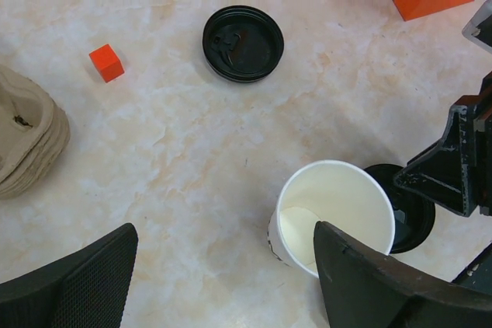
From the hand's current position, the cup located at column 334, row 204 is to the right.
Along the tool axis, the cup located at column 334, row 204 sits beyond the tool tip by 10.2 centimeters.
